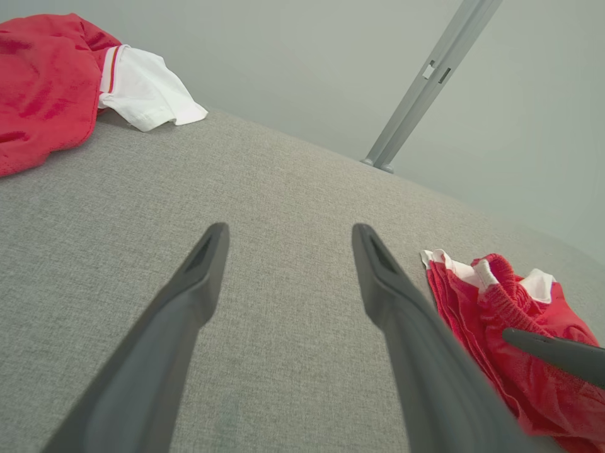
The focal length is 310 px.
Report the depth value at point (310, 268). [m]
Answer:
0.249 m.
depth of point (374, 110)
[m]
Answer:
0.683 m.
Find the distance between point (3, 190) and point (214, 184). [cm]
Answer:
15.0 cm.
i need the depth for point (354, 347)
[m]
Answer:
0.219 m.
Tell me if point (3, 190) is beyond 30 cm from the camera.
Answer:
No.
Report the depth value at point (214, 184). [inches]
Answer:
10.7 in.
